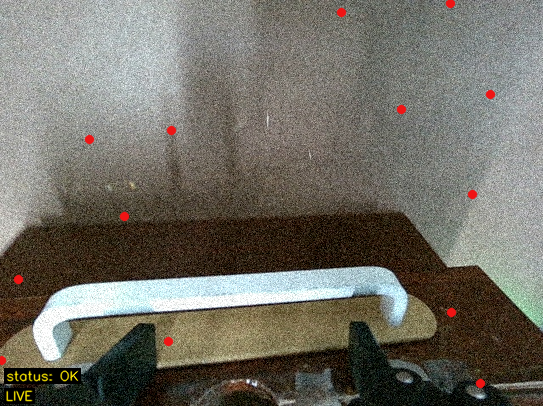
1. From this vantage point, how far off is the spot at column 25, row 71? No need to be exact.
0.22 metres
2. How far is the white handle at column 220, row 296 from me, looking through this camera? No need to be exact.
0.14 metres
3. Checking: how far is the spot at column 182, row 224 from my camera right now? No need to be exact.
0.28 metres
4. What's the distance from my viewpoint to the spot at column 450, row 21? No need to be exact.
0.23 metres
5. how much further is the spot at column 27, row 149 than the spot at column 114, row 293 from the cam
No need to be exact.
0.10 metres
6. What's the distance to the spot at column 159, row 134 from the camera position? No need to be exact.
0.25 metres
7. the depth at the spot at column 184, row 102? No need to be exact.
0.24 metres
